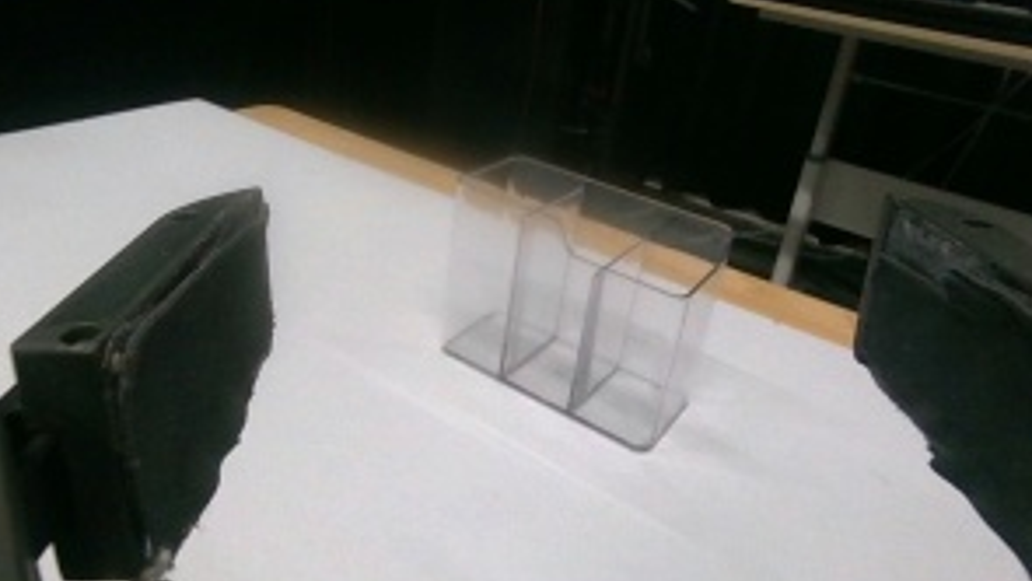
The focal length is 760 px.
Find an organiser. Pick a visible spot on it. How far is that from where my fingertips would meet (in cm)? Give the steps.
Where the fingertips would meet: pixel (548, 243), depth ≈ 11.2 cm
Organiser: pixel (585, 264), depth ≈ 34.6 cm
Ahead = object depth − fingertip depth = 34.6 − 11.2 = 23.4 cm
Right of the fingertips ≈ 3.5 cm
Down from the fingertips ≈ 2.3 cm
Total distance = √(ahead² + right² + down²) = √(23.4² + 3.5² + 2.3²) = 23.8 cm
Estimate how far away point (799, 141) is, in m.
2.043
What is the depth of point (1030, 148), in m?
1.710
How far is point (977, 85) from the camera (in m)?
1.722
